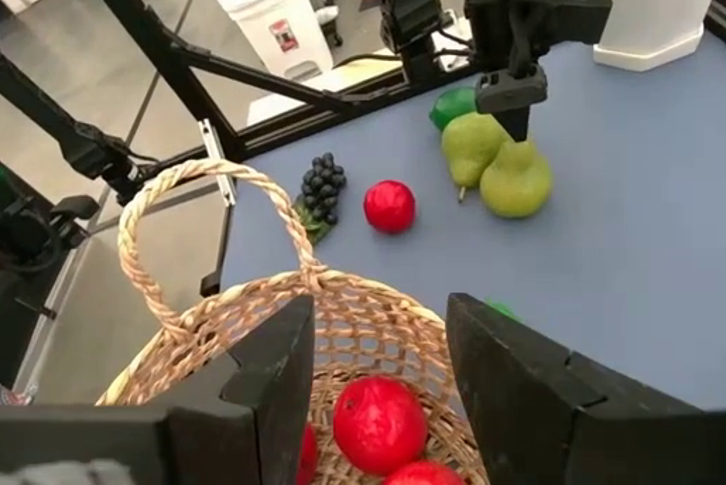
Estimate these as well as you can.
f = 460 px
Q: When the red apple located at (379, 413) is spotted before the pear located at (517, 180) during a straight side-to-side glance across the photo, toward which side, left or right, is the glance moving?
A: right
Q: If a tool sweeps the pear rightward in the camera image, does the pear get closer to the red apple?
A: no
Q: After exchanging the positions of the green lime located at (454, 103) and the red apple, would the camera see the red apple as the more distant of the two?
A: yes
Q: Scanning the photo from top to bottom, which of the pear or the red apple would you reach first?
A: the pear
Q: With a gradient filter shading the lower part of the frame, which of the red apple or the green lime receives heavier shading?
A: the red apple
